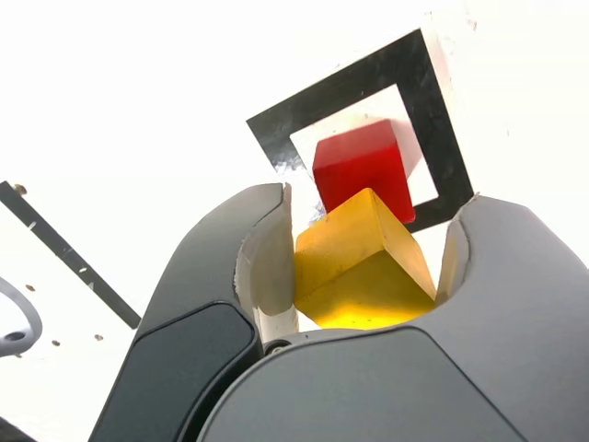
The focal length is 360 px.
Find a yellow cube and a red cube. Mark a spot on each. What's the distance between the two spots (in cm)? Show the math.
Yellow cube: at (363, 273), depth ≈ 11.0 cm
Red cube: at (356, 160), depth ≈ 16.2 cm
Gap in the image plane ≈ 4.4 cm
Depth gap = 16.2 − 11.0 = 5.2 cm
Distance = √(gap in the image plane² + depth gap²) = √(4.4² + 5.2²) = 6.8 cm
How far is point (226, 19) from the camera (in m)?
0.17
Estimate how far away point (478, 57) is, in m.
0.17
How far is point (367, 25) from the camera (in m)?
0.17
